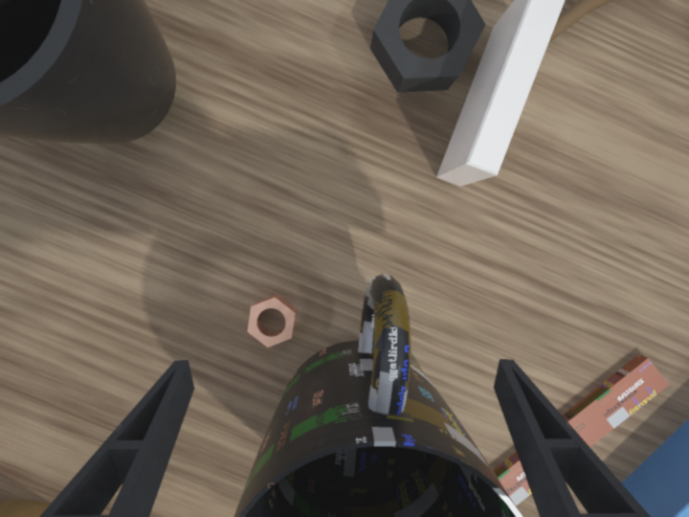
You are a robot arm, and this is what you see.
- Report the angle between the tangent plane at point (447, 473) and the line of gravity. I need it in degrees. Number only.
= 2
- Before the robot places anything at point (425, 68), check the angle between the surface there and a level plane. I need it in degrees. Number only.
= 0
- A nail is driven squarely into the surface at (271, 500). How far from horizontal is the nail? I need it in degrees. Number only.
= 2
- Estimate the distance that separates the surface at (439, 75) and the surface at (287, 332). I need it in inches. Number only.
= 4.9
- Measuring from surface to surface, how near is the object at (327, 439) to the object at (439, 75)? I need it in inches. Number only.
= 3.2
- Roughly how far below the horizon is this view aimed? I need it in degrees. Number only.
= 86
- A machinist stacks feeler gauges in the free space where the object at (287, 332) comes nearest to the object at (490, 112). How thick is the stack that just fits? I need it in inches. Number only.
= 3.4
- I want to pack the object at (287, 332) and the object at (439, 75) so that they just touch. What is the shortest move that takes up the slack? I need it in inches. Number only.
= 4.1
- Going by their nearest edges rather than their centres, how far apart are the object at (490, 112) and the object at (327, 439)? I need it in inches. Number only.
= 1.8
